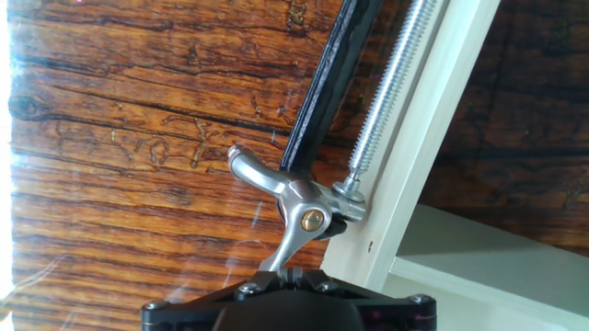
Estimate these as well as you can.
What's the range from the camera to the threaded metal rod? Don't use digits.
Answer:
Twelve inches.
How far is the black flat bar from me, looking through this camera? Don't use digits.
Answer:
Fourteen inches.
